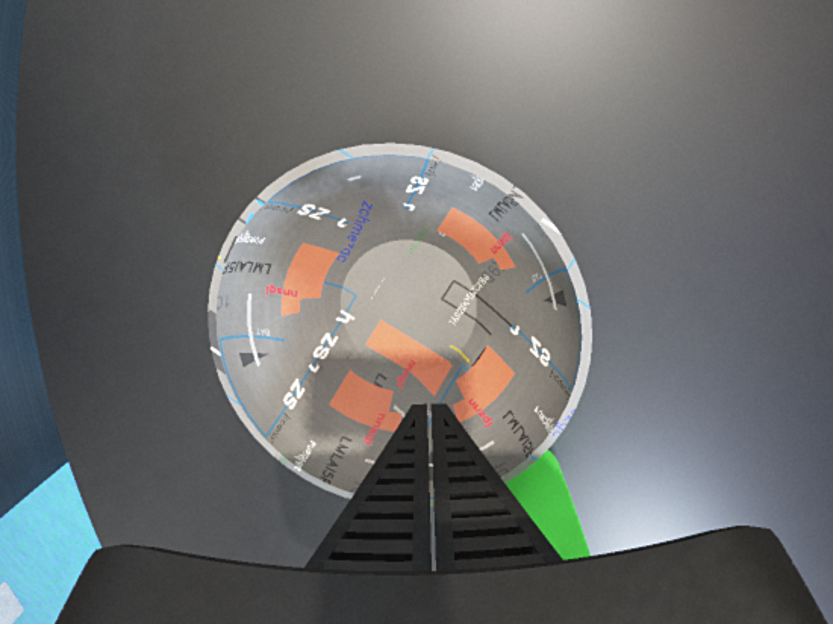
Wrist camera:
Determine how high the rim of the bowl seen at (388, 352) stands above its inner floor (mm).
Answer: 42
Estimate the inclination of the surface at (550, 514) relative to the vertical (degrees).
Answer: 3
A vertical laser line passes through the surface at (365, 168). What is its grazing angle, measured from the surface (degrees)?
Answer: 24
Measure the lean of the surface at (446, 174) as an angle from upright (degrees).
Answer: 24
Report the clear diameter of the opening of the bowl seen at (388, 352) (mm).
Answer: 108
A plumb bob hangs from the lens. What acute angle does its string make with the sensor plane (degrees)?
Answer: 71
